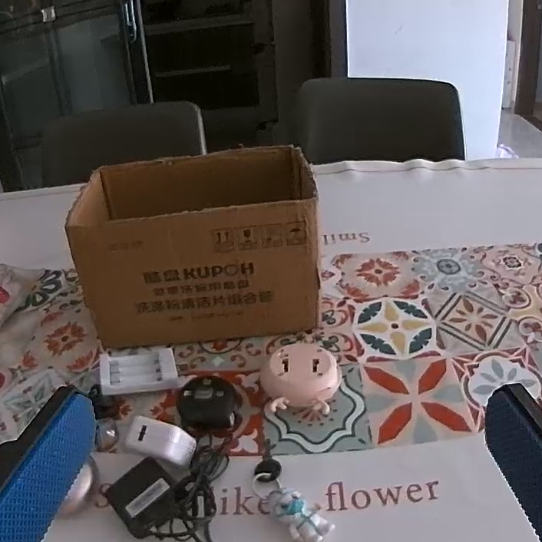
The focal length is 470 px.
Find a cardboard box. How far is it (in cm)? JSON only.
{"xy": [202, 246], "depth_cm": 41.2}
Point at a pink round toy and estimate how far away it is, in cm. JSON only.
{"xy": [300, 375], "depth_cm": 39.2}
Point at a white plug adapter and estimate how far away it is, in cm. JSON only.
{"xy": [150, 437], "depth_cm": 33.1}
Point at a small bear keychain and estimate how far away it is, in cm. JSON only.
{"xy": [291, 510], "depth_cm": 29.8}
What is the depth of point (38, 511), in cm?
7.6
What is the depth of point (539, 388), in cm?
39.5
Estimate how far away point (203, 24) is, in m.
1.71
